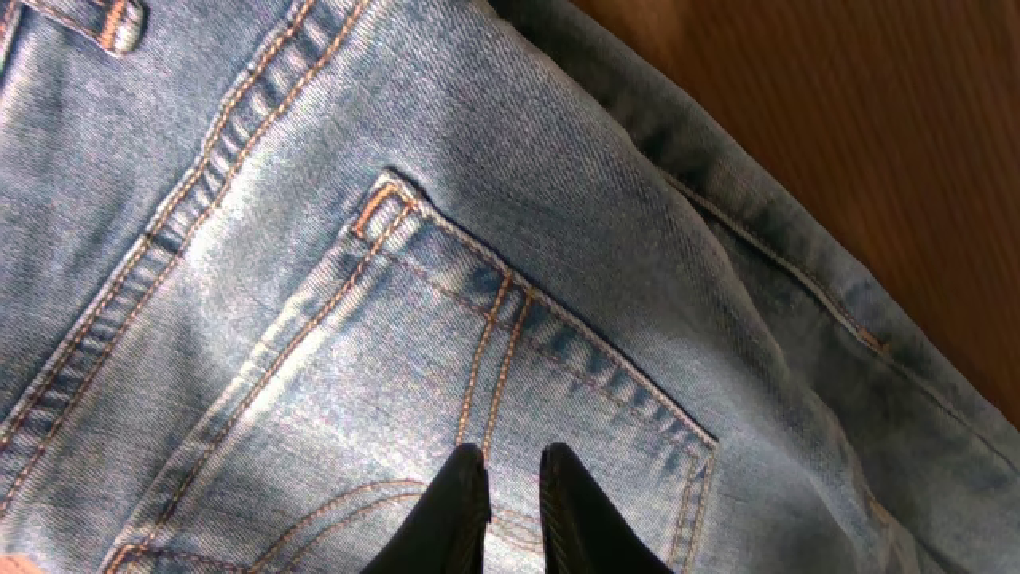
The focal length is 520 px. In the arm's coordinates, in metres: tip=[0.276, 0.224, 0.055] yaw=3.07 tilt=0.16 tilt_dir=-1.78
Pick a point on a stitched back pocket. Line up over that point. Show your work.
Stitched back pocket: at (477, 351)
Spot straight below the gripper: (508, 398)
Gap right in the image ~ -0.007 m
Gap up in the image ~ 0.013 m
Image right, in the arm's axes = (cos(yaw), sin(yaw)) = (cos(3.07), sin(3.07)) = (-0.997, 0.072)
Image up, in the arm's axes = (-sin(yaw), cos(yaw)) = (-0.072, -0.997)
Move = gap right * image right + gap up * image up = -0.007 * (-0.997, 0.072) + 0.013 * (-0.072, -0.997) = (0.006, -0.013) m
Goal = tip + move = (0.276, 0.224) + (0.006, -0.013) = (0.282, 0.211) m
Distance to move = sqrt(0.006**2 + (-0.013)**2) = 0.014 m
Lined up already (within 0.02 m)? 0.014 < 0.02, so yes
